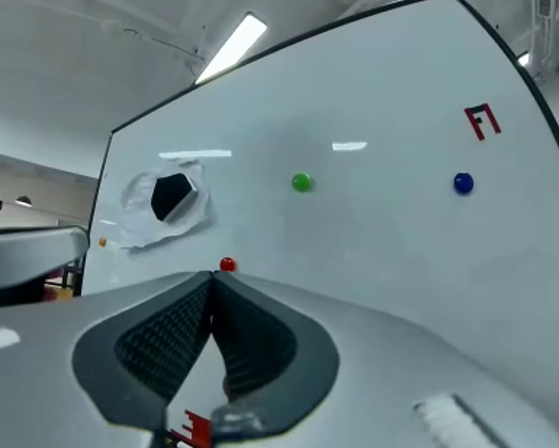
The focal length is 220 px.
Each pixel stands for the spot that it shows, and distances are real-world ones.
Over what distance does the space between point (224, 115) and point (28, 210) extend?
7077 mm

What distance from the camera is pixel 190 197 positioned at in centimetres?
44.1

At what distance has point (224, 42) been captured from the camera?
1.317 m

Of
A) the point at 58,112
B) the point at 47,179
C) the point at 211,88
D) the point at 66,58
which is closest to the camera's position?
the point at 211,88

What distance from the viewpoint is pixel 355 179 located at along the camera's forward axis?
0.349 m

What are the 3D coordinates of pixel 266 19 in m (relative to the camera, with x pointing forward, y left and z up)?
(1.799, -0.008, 2.228)

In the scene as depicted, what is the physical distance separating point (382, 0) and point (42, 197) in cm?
763.9

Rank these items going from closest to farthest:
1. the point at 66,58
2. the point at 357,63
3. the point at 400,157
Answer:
the point at 400,157 → the point at 357,63 → the point at 66,58

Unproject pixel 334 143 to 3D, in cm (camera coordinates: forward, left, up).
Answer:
(36.5, -9.8, 13.2)

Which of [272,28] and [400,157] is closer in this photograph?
[400,157]

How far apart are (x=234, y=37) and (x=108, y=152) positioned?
1.378m

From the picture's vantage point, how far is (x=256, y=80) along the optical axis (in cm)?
44.0

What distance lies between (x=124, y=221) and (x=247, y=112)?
43.8 cm

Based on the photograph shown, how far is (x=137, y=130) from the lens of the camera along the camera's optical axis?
0.585 meters

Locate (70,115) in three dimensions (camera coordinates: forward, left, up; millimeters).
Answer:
(1917, 2944, 1413)

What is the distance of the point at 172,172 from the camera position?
1.562ft

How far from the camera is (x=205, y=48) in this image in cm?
195.6

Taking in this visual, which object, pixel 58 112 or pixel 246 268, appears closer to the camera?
pixel 246 268

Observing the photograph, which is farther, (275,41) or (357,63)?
(275,41)

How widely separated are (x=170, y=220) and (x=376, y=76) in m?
0.517

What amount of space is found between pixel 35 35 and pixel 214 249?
362.5 cm

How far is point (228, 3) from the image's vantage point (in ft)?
4.991

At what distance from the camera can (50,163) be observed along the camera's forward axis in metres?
1.833
